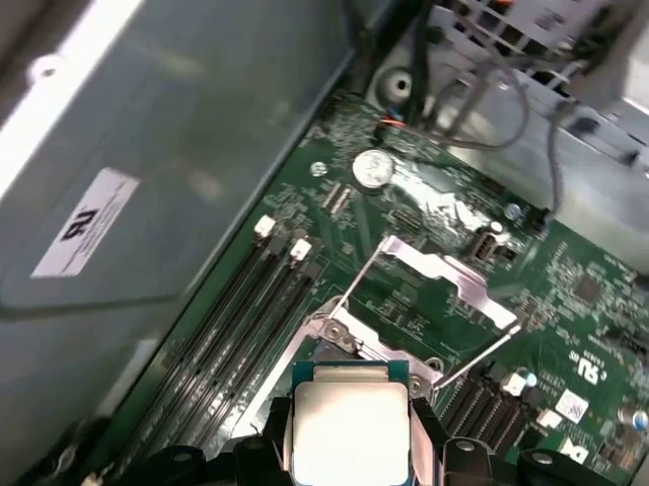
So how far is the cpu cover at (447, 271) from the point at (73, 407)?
15.9 centimetres

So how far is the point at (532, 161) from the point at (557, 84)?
4.0 centimetres

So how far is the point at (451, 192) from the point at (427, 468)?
13.3 centimetres

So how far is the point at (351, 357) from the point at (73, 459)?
13.8 centimetres

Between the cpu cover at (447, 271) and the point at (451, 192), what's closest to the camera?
the cpu cover at (447, 271)

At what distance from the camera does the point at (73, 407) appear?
16.2 centimetres

